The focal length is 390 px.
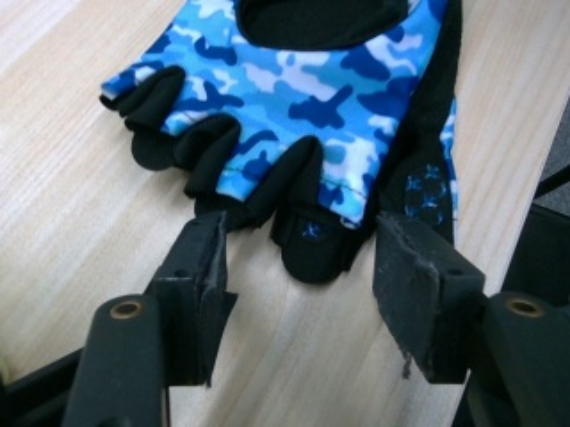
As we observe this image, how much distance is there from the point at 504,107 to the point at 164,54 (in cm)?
11.6

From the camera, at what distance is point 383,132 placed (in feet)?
0.335

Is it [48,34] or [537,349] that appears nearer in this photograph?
[537,349]

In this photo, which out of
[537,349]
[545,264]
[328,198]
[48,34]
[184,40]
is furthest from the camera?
[545,264]

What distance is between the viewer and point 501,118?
0.134 metres

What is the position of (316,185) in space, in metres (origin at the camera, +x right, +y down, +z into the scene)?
(0.008, -0.007, 0.101)

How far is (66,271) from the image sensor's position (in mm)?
111

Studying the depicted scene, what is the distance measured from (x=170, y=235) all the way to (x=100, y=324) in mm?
59

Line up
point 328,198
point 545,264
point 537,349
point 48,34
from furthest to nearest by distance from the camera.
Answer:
point 545,264, point 48,34, point 328,198, point 537,349

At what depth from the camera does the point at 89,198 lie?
12.1 cm

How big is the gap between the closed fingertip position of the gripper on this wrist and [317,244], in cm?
0.8

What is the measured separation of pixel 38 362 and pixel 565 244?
0.253 m

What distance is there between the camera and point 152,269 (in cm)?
11.1

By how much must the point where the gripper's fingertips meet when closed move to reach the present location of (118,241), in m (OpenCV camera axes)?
(-0.057, 0.002, 0.002)

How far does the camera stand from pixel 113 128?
13.3cm

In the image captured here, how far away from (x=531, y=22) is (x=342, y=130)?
0.358 ft

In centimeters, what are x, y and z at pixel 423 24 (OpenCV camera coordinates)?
(3.8, -5.2, 10.6)

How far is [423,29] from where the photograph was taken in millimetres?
106

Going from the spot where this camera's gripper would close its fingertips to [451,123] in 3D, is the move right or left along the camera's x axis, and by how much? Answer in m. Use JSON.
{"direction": "right", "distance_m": 0.044}

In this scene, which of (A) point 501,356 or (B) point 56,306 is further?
(B) point 56,306

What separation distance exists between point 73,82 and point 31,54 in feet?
0.086

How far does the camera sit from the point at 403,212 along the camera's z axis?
0.322ft

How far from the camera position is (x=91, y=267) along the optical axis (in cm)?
11.1

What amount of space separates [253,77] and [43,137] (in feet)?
0.260

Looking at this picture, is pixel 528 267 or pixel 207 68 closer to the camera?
pixel 207 68

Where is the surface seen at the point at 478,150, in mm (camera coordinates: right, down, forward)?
(63, -21, 128)

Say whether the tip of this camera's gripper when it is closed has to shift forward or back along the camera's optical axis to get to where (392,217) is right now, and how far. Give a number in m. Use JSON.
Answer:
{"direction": "back", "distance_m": 0.025}
